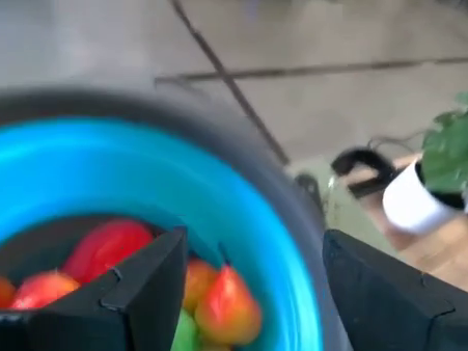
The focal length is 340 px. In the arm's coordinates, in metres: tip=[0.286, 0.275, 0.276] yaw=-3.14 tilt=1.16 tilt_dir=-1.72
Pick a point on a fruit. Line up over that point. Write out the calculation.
Fruit: pixel (49, 286)
Going straight down, the gripper lands at: (202, 325)
Gap right in the image ≈ -0.069 m
Gap up in the image ≈ 0.008 m
Image right, in the arm's axes = (cos(yaw), sin(yaw)) = (cos(-3.14), sin(-3.14)) = (-1.000, -0.002)
Image up, in the arm's axes = (-sin(yaw), cos(yaw)) = (0.002, -1.000)
Move = gap right · image right + gap up · image up = -0.069 · (-1.000, -0.002) + 0.008 · (0.002, -1.000) = (0.069, -0.008) m
New position = tip + move = (0.286, 0.275) + (0.069, -0.008) = (0.355, 0.267) m
Length of the move = √(0.069² + (-0.008)²) = 0.069 m
Lined up already (within 0.02 m)? 0.069 ≥ 0.02, so no
